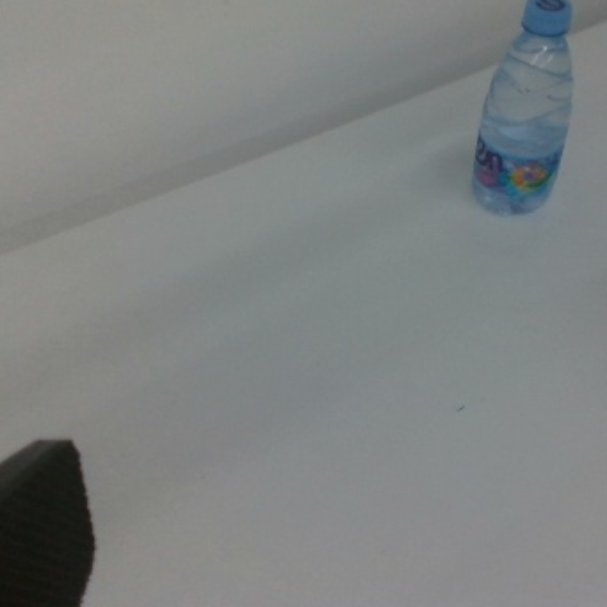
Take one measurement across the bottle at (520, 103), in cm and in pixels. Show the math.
Physical size ≈ 6.0 cm
Opposite edges: (486, 97), (568, 113)
Apparent size = √((568 − 486)² + (113 − 97)²) = 84 px
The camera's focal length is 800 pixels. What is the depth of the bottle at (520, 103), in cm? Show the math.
Depth = focal length × physical size ÷ apparent size = 800 × 6.0 ÷ 84 = 57.1 cm
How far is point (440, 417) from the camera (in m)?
0.50
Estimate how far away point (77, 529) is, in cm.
11.6
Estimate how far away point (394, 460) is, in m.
0.48
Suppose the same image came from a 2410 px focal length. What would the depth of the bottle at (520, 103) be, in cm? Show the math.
Depth = focal length × physical size ÷ apparent size = 2410 × 6.0 ÷ 84 = 172.1 cm
